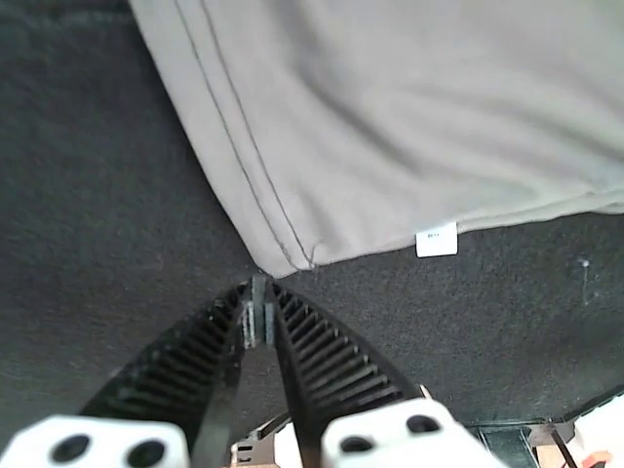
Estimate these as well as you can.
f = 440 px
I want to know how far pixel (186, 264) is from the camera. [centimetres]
20.1cm.
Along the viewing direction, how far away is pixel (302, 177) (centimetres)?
17.8cm.
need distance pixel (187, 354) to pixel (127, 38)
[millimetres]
120mm.
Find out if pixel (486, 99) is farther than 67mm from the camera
Yes.
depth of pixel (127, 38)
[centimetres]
15.7cm.
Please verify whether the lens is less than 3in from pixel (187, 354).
No.
